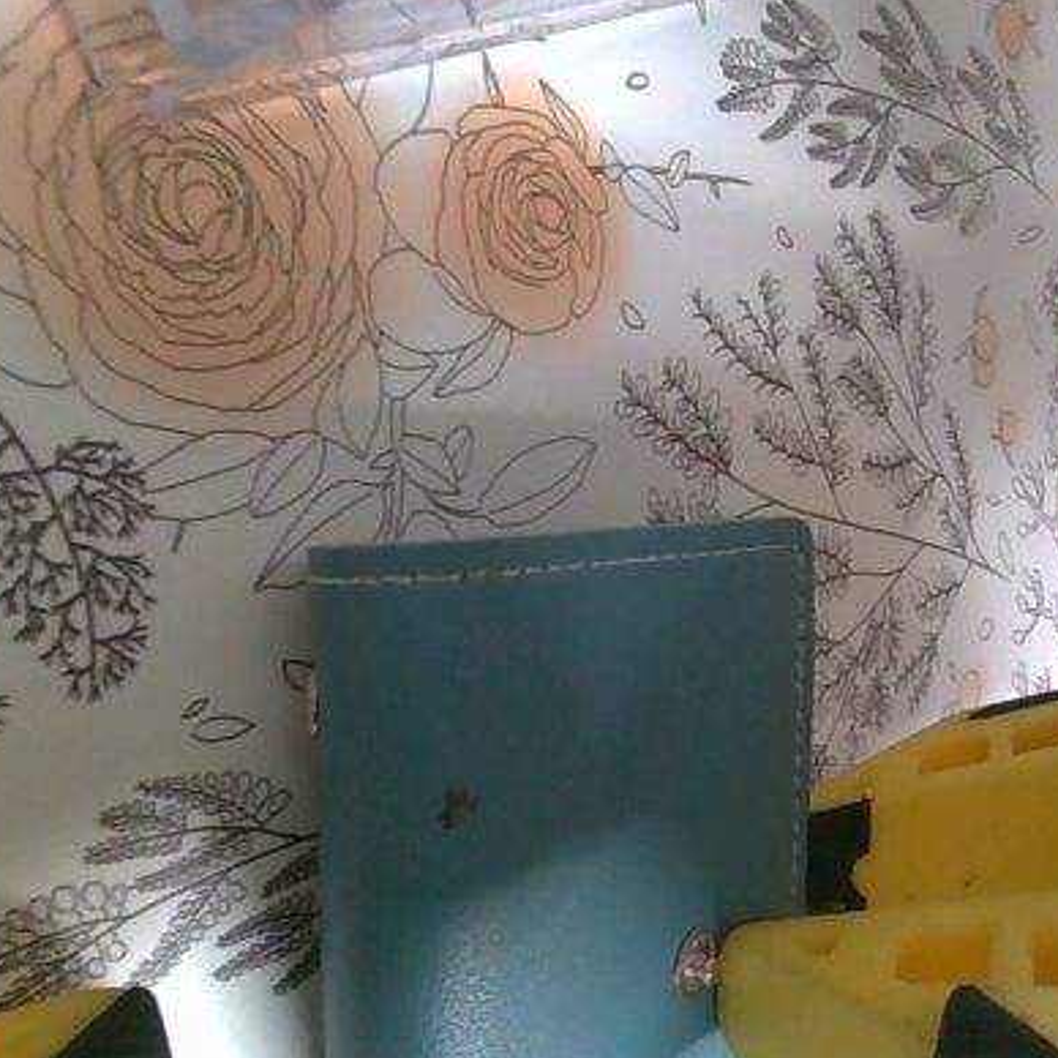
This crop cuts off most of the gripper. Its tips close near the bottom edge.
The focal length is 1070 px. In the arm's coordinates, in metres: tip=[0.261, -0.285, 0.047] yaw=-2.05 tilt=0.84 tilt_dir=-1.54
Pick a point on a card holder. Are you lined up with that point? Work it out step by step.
Card holder: pixel (530, 890)
Spot straight below the gripper: (452, 987)
Gap right in the image ~ 0.008 m
Gap up in the image ~ 0.008 m
Image right, in the arm's axes = (cos(yaw), sin(yaw)) = (cos(-2.05), sin(-2.05)) = (-0.461, -0.887)
Image up, in the arm's axes = (-sin(yaw), cos(yaw)) = (0.887, -0.461)
Move = gap right * image right + gap up * image up = 0.008 * (-0.461, -0.887) + 0.008 * (0.887, -0.461) = (0.003, -0.011) m
Goal = tip + move = (0.261, -0.285) + (0.003, -0.011) = (0.264, -0.296) m
Length of the move = sqrt(0.003**2 + (-0.011)**2) = 0.011 m
Lined up (within 0.02 m)? 0.011 < 0.02, so yes
